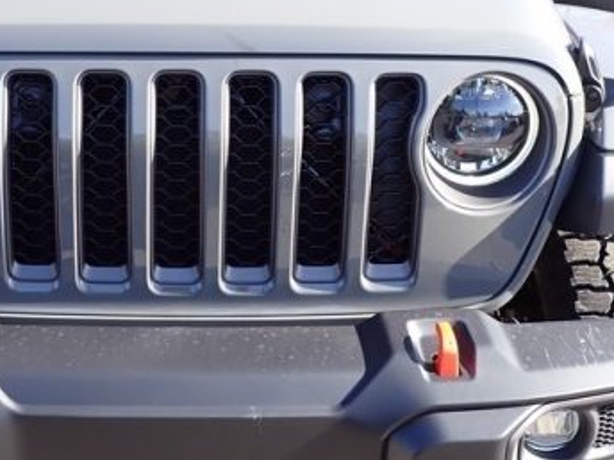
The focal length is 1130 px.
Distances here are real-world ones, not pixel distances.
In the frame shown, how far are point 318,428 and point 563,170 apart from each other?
0.67 meters

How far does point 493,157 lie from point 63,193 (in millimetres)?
793

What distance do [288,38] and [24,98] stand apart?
1.59 ft

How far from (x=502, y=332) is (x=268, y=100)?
0.58m

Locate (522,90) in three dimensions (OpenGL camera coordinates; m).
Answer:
(0.39, 0.26, -2.09)

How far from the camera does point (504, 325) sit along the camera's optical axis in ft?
6.92

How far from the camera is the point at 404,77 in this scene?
201 cm

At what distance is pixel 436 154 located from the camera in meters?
2.10

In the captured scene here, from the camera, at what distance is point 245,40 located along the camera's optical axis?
1.94 metres

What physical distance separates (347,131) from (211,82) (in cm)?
26

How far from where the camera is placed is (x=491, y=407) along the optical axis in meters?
1.98

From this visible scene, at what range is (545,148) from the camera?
2132 millimetres

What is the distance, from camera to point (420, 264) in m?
2.15

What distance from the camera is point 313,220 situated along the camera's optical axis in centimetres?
212

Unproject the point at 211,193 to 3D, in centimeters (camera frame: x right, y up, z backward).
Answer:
(-17, 6, -199)

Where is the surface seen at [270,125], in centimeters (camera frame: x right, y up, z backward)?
(-7, 19, -201)

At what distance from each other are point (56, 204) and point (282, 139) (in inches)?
16.5

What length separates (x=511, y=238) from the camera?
7.12ft
